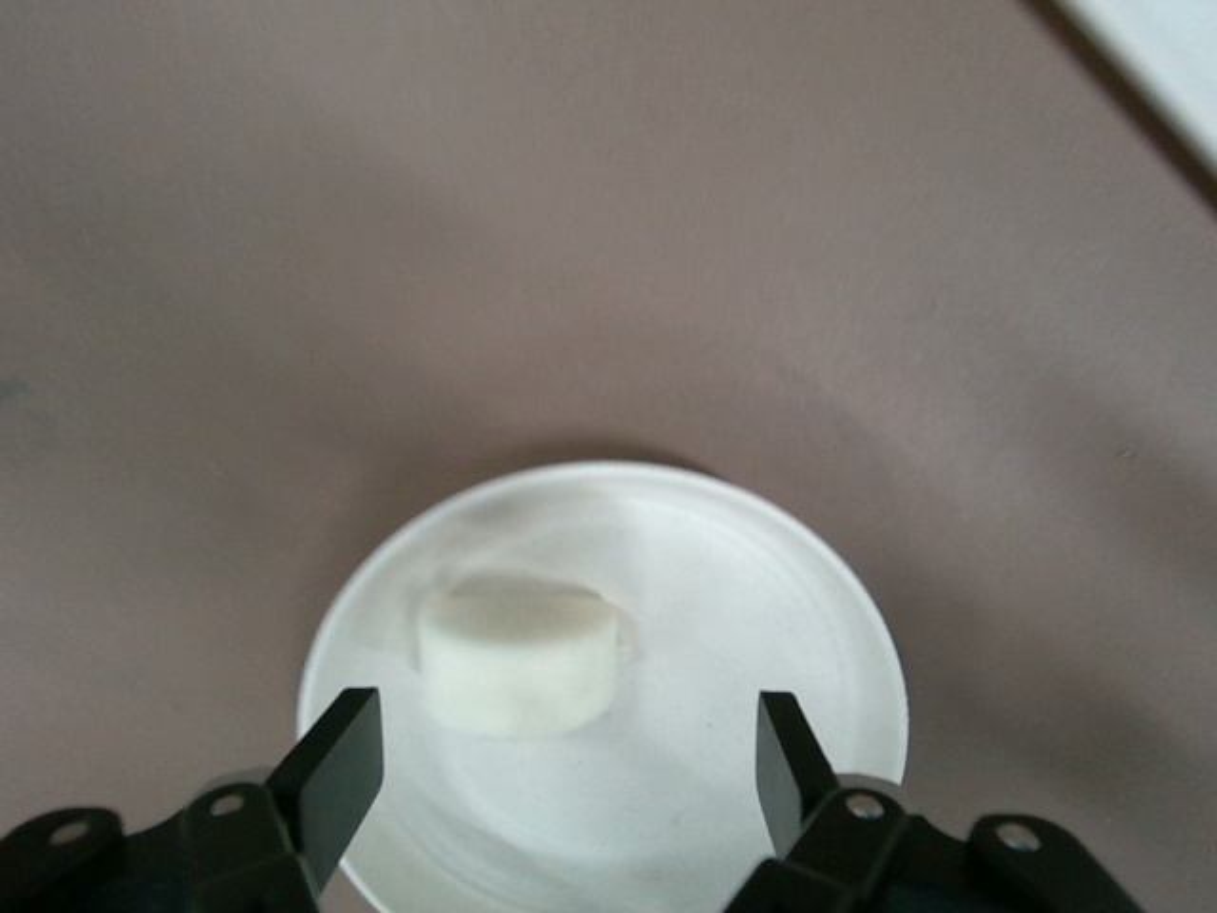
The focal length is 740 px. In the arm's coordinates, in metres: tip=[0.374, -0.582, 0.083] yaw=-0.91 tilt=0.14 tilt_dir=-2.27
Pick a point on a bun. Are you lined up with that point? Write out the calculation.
Bun: pixel (521, 655)
Going straight down, the gripper lands at: (576, 596)
Gap right in the picture: about -0.017 m
Gap up in the picture: about -0.012 m
Picture right, in the arm's axes = (cos(yaw), sin(yaw)) = (cos(-0.91), sin(-0.91)) = (0.614, -0.790)
Picture up, in the arm's axes = (-sin(yaw), cos(yaw)) = (0.790, 0.614)
Move = gap right * picture right + gap up * picture up = -0.017 * (0.614, -0.790) + (-0.012) * (0.790, 0.614) = (-0.020, 0.006) m
Goal = tip + move = (0.374, -0.582) + (-0.020, 0.006) = (0.354, -0.576) m
Length of the move = sqrt((-0.020)^2 + 0.006^2) = 0.021 m
Lined up (within 0.02 m)? 0.021 >= 0.02, so no
